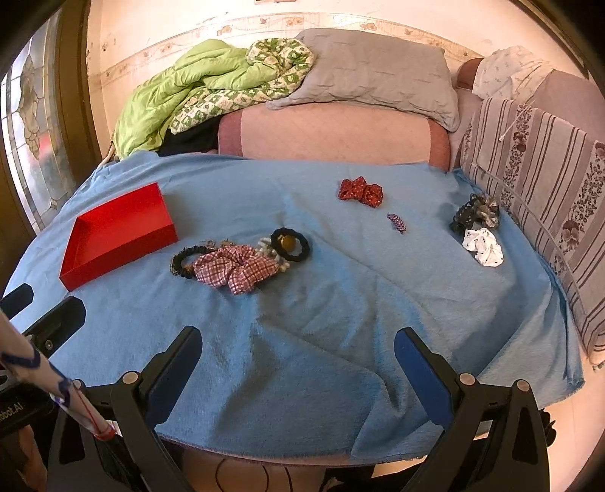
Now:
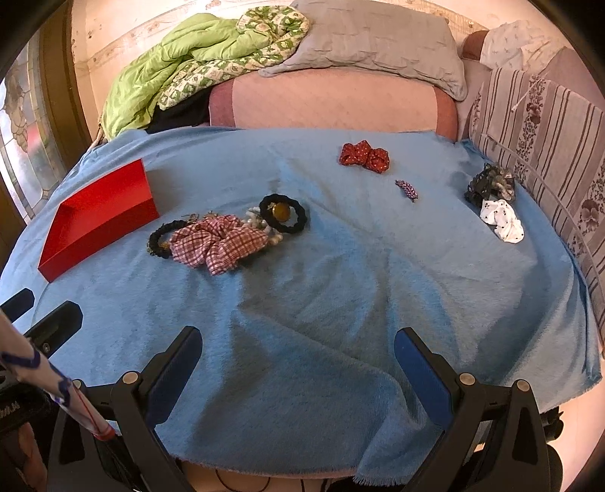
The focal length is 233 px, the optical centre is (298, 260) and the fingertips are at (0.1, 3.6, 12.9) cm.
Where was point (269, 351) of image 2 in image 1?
[280, 355]
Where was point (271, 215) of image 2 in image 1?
[280, 246]
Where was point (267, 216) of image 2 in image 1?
[277, 247]
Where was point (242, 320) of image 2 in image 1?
[260, 331]
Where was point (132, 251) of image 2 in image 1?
[155, 271]
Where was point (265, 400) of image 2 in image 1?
[275, 394]
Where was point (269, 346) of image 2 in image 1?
[280, 351]
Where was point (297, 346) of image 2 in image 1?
[303, 351]
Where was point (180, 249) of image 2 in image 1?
[205, 272]
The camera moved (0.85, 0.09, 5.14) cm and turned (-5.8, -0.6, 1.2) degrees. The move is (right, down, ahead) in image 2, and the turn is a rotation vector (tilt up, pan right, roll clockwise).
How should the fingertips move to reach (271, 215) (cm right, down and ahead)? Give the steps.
Same point in image 1: (280, 246)
Lens distortion: small
Without the rotation = (280, 246) rotated by (5.8, 0.6, -1.2) degrees = (282, 222)
Disparity in x = 282 - 271 = 11 px
Pixels from centre = 282 - 298 = -16 px
Depth = (focal length * move right - pixels from centre * move ahead) / disparity = (233 * 0.85 - (-16) * 5.14) / 11 = (198.05 - (-82.24)) / 11 = 280.29 / 11 = 25.5 cm
Right of the camera = (x - centre x) * depth / focal length = (271 - 298) * 25.5 / 233 = -3.0 cm
Down from the camera = (y - centre y) * depth / focal length = (215 - 260) * 25.5 / 233 = -4.9 cm
Offset = (right, down, depth) - fingertips = (-3.0, -4.9, 25.5) - (0.1, 3.6, 12.9) = (-3.1, -8.5, 12.6) cm
Would closing now pinch that exact spot? no
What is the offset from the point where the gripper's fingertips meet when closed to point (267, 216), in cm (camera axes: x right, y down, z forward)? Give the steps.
Same point in image 1: (277, 247)
Lens distortion: small
Without the rotation = (277, 247) rotated by (5.8, 0.6, -1.2) degrees = (279, 224)
Disparity in x = 279 - 267 = 12 px
Pixels from centre = 279 - 298 = -19 px
Depth = (focal length * move right - pixels from centre * move ahead) / disparity = (233 * 0.85 - (-19) * 5.14) / 12 = (198.05 - (-97.66)) / 12 = 295.71 / 12 = 24.6 cm
Right of the camera = (x - centre x) * depth / focal length = (267 - 298) * 24.6 / 233 = -3.3 cm
Down from the camera = (y - centre y) * depth / focal length = (216 - 260) * 24.6 / 233 = -4.6 cm
Offset = (right, down, depth) - fingertips = (-3.3, -4.6, 24.6) - (0.1, 3.6, 12.9) = (-3.4, -8.2, 11.7) cm
Would closing now pinch that exact spot? no
